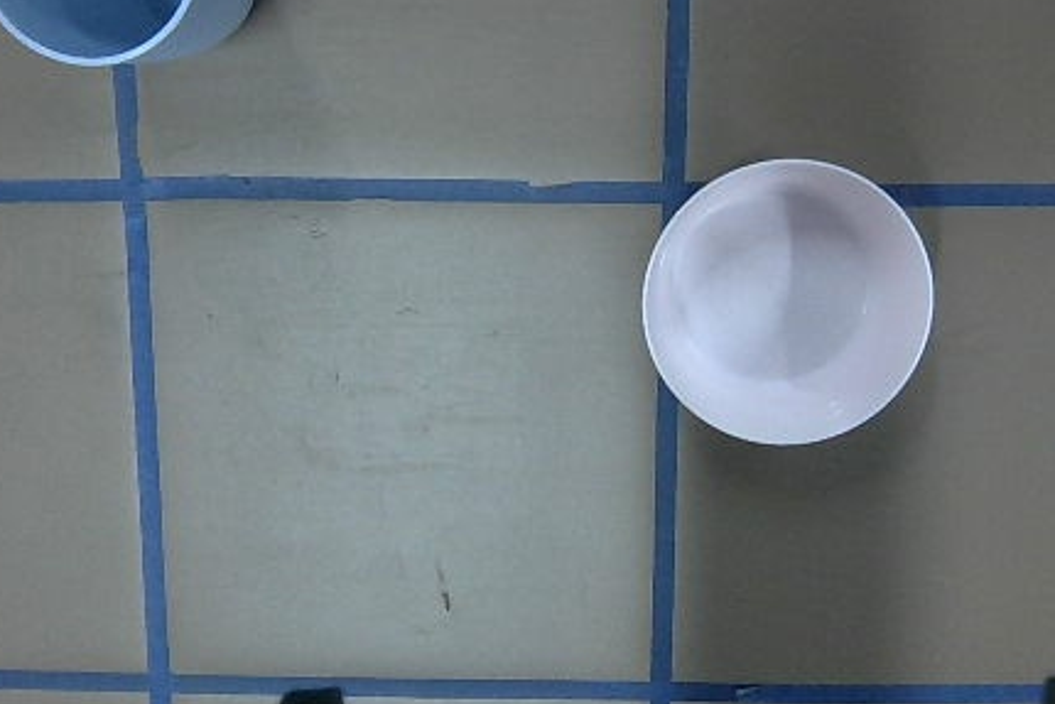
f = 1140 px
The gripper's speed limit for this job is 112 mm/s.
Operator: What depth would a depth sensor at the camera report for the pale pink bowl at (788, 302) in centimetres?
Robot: Depth: 50.3 cm.
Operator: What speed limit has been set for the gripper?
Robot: 112 mm/s
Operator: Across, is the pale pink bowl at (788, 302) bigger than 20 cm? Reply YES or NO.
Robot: NO
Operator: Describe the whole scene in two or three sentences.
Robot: A tan surface is divided into a grid by strips of blue tape. A pale, round, empty bowl sits on the right, and part of a light blue container shows at the top left corner. Small dark tips poke in along the bottom edge, and the surface has some scuff marks.
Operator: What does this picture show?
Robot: It shows a top-down view of a pale bowl and a partly visible bluish container on a tan surface marked with blue tape.
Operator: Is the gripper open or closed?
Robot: It looks open, with dark tips set far apart at the bottom edge.
